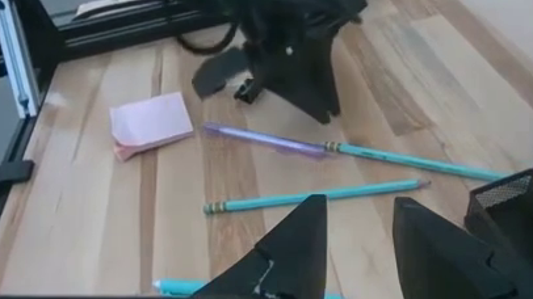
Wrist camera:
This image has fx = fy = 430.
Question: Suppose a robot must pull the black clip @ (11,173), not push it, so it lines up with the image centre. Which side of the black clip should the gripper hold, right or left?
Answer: right

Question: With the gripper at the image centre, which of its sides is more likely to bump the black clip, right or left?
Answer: left

